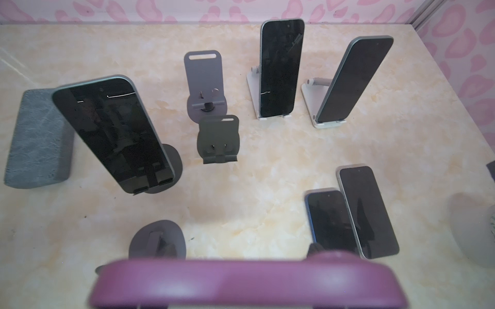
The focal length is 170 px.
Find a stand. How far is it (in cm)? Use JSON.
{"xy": [207, 102], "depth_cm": 30.9}
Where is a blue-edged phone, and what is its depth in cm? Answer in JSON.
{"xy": [329, 218], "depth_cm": 30.0}
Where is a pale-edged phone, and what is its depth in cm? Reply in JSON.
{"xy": [282, 33], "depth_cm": 26.5}
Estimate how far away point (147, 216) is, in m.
0.281
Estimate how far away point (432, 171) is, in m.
0.361
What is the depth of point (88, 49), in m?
0.384
